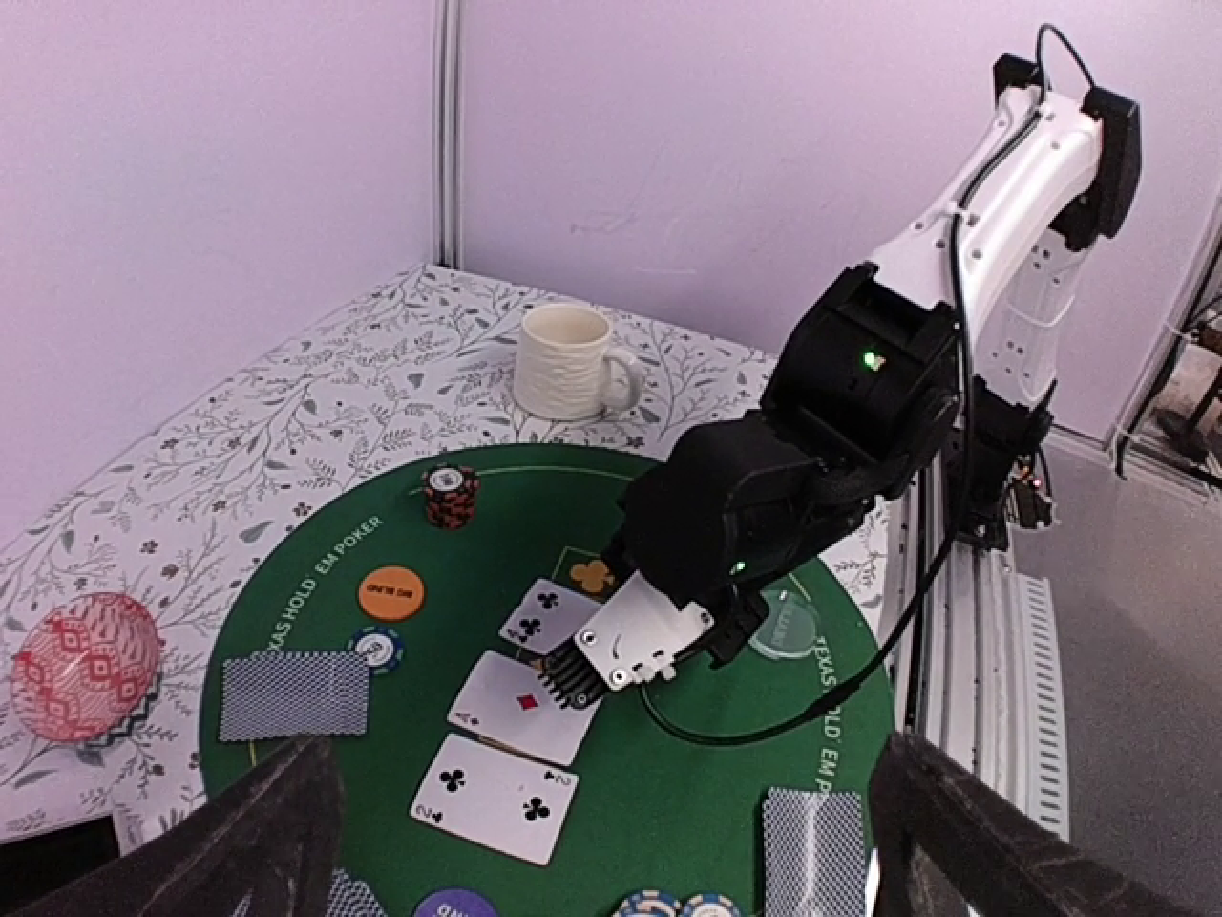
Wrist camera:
### How wide is the cream mug, for grasping purposes?
119mm

### Which is the more faraway one, the grey-blue-backed playing card at (x=277, y=696) or the cream mug?
the cream mug

